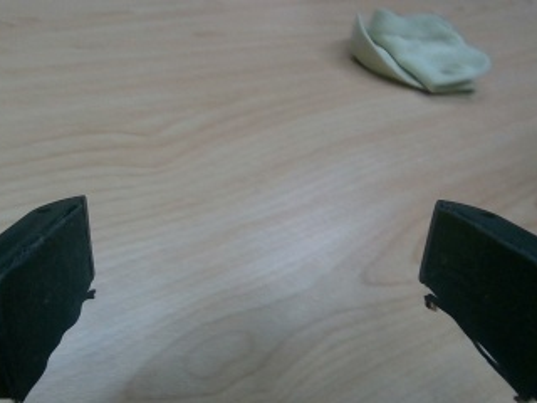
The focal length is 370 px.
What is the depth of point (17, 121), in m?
0.195
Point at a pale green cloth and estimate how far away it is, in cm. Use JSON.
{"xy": [410, 47], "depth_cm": 27.2}
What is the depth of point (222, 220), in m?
0.162
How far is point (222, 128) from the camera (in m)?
0.207
